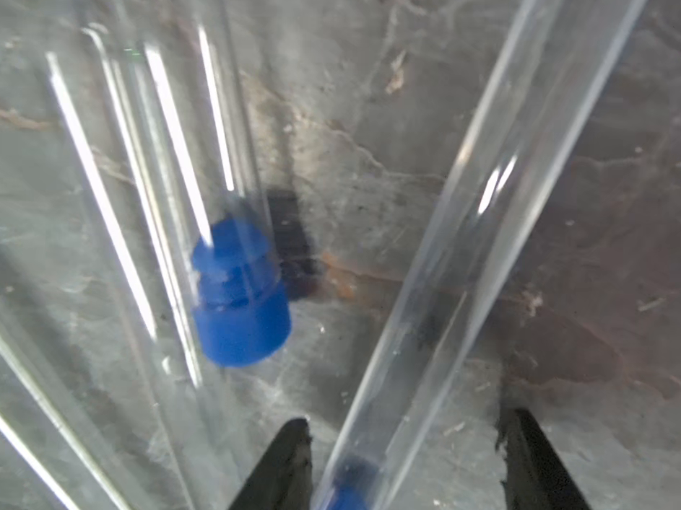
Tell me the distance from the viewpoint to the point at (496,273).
That's 8.7 centimeters.
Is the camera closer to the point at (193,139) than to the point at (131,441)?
yes
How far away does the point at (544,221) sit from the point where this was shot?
It's roughly 8.0 centimeters from the lens.
